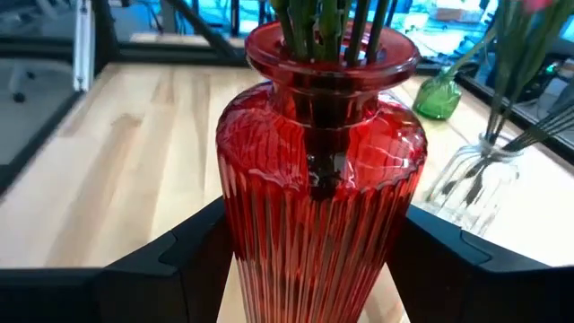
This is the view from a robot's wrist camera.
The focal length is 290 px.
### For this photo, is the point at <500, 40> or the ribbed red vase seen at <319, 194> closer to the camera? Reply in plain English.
Between the ribbed red vase seen at <319, 194> and the point at <500, 40>, the nearer to the camera turns out to be the ribbed red vase seen at <319, 194>.

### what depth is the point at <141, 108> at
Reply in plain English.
The point at <141, 108> appears at a camera distance of 0.430 metres.

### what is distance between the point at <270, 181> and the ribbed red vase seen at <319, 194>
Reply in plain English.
The actual distance between the point at <270, 181> and the ribbed red vase seen at <319, 194> is close to 0.011 metres.

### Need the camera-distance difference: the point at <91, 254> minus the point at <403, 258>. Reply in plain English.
The offset in depth of the point at <91, 254> relative to the point at <403, 258> is 0.157 metres.

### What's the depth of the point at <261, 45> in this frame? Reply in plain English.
The point at <261, 45> lies at roughly 0.065 metres from the camera.

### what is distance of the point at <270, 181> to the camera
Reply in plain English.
The distance between the lens and the point at <270, 181> is 0.063 metres.

